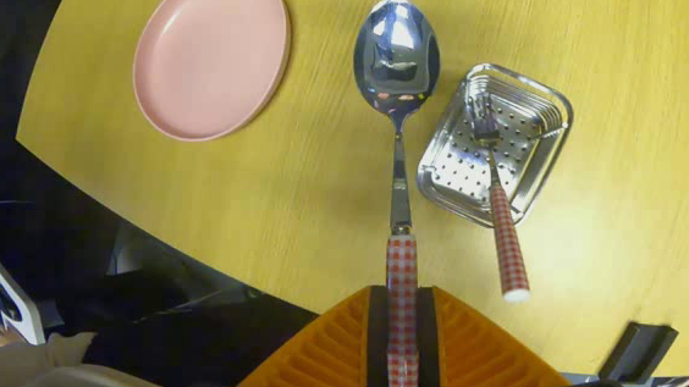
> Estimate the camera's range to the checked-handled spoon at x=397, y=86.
16.3cm
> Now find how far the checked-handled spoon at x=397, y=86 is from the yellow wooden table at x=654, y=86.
26.4cm
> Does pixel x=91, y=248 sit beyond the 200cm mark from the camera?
nope
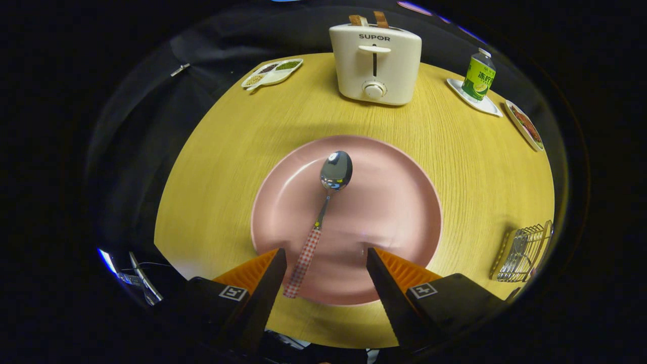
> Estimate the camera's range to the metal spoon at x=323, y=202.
18.2cm
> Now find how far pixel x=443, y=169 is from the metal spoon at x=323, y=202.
16.4cm
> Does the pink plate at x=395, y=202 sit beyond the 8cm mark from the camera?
yep
